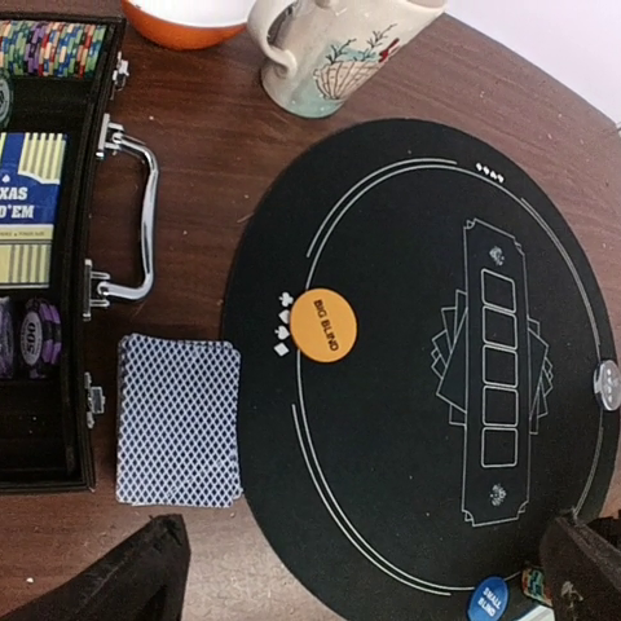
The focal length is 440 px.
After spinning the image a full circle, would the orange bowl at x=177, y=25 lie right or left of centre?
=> left
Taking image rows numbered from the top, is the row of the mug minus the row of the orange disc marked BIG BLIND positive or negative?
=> negative
